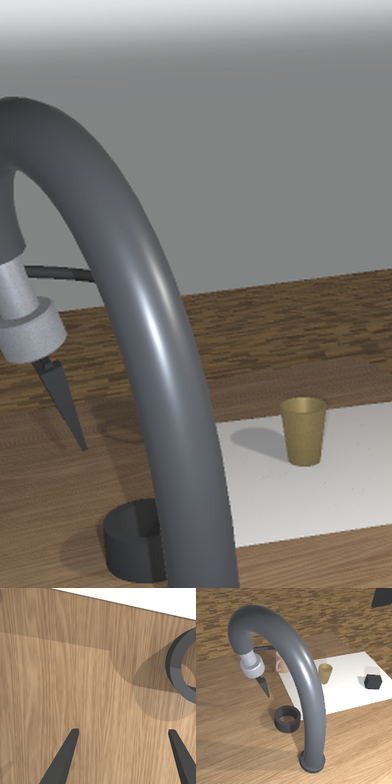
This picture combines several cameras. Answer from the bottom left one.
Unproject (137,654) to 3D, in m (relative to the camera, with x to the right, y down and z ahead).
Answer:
(0.062, -0.049, 0.260)

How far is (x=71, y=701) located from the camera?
0.306 m

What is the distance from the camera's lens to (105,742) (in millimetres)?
307

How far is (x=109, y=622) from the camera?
26.1 cm

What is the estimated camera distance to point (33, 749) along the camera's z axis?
0.348 metres

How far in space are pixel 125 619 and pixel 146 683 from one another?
103 mm

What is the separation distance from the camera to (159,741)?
28.1cm

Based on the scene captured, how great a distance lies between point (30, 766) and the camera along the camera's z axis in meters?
0.359

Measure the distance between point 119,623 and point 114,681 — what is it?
0.090 meters

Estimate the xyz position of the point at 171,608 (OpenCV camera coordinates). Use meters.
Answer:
(0.104, -0.111, 0.232)

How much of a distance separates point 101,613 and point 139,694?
0.137m

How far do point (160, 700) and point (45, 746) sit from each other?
0.230 metres

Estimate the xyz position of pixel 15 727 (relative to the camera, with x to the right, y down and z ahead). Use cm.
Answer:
(-15.0, 7.6, 34.6)

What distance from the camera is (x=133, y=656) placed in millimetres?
262

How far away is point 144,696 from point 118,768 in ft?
0.476

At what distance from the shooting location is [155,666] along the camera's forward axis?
25.6 centimetres

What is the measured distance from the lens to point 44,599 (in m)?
0.280
